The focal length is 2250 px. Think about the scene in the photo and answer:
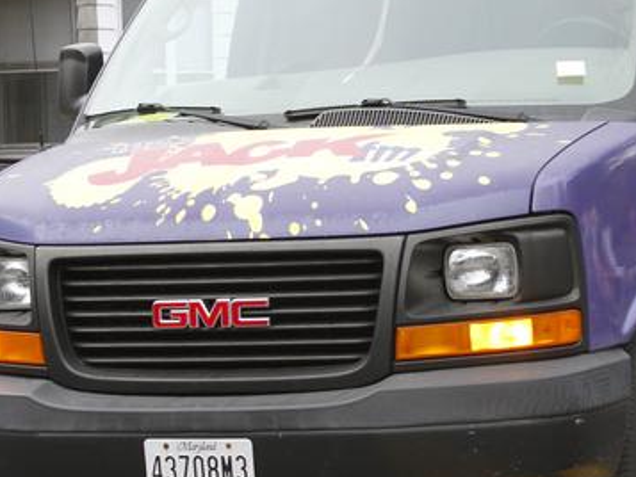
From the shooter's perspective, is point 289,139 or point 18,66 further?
point 18,66

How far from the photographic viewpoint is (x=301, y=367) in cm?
618

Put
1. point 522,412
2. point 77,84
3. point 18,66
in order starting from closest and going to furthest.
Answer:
point 522,412
point 77,84
point 18,66

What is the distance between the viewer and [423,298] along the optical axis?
6098 mm

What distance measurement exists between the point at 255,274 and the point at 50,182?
0.86m

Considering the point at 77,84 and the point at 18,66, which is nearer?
the point at 77,84

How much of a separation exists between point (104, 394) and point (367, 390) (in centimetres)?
79

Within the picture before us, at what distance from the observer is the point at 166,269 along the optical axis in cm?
628

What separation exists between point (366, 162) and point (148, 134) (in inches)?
40.7

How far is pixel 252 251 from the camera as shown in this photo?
20.2 feet

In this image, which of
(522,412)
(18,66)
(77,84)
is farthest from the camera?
(18,66)

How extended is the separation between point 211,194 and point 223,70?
1200 mm

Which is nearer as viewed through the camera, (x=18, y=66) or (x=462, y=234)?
(x=462, y=234)

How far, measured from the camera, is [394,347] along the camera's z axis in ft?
20.0

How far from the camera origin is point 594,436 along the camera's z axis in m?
6.14

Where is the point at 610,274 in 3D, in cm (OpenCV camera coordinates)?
(82, 10, 630)

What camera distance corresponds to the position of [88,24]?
68.3 feet

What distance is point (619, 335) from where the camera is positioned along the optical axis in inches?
248

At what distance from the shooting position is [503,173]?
20.3 ft

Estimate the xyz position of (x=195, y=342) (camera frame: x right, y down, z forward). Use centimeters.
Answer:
(-34, 29, 627)

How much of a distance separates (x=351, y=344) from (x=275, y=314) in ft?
0.74

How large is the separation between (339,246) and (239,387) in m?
0.49

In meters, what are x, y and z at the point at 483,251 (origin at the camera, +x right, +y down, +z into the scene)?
(0.45, 0.04, 6.11)
